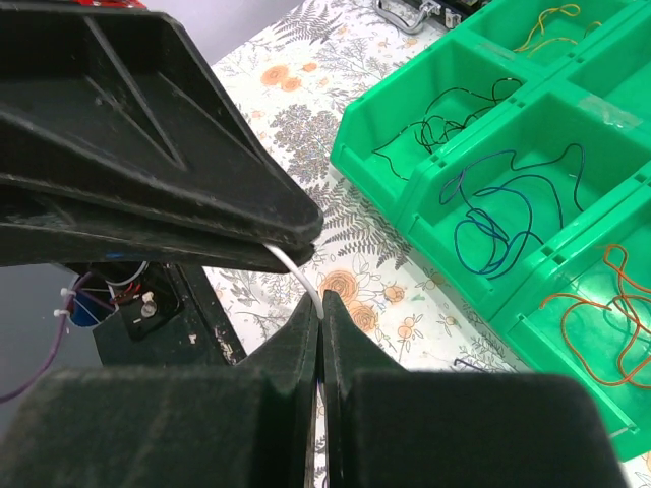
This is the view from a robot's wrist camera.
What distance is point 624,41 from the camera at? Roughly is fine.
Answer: Roughly 36 cm.
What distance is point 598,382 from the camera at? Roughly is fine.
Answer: Roughly 31 cm.
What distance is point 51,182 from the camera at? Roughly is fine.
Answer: Roughly 9 cm.
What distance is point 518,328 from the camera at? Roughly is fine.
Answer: Roughly 30 cm.
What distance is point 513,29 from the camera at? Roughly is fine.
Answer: Roughly 45 cm.
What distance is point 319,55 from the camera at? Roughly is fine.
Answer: Roughly 59 cm.
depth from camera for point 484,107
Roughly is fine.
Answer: 42 cm or so.
